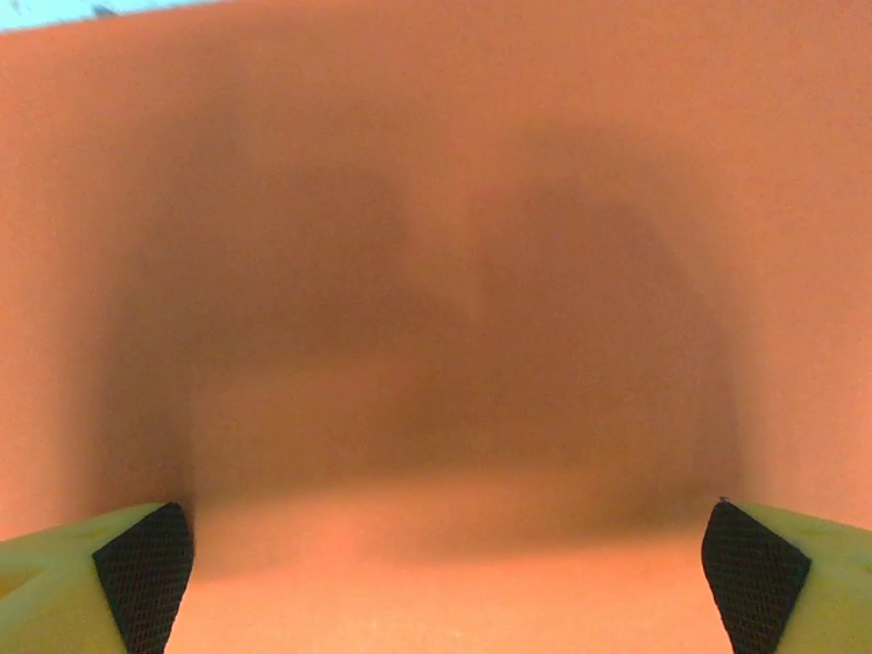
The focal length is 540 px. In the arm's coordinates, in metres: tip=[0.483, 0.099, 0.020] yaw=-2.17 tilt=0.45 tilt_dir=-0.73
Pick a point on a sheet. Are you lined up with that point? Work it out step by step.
Sheet: pixel (436, 164)
Where the gripper would land: (443, 516)
Gap right in the picture ≈ -0.001 m
Gap up in the picture ≈ 0.065 m
Picture right, in the arm's axes = (cos(yaw), sin(yaw)) = (cos(-2.17), sin(-2.17)) = (-0.564, -0.826)
Picture up, in the arm's axes = (-sin(yaw), cos(yaw)) = (0.826, -0.564)
Move = gap right × picture right + gap up × picture up = -0.001 × (-0.564, -0.826) + 0.065 × (0.826, -0.564) = (0.054, -0.036) m
Goal = tip + move = (0.483, 0.099) + (0.054, -0.036) = (0.537, 0.063) m
Distance to move = √(0.054² + (-0.036)²) = 0.065 m
Lined up (within 0.02 m)? 0.065 ≥ 0.02, so no
